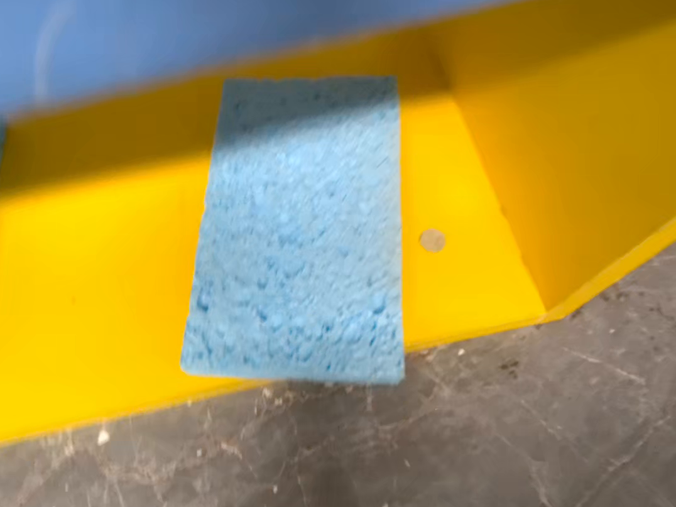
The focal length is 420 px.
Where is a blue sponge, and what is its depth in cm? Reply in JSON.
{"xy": [294, 312], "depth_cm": 14.6}
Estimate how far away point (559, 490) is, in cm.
14.1
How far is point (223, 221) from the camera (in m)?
0.161
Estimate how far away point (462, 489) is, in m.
0.143
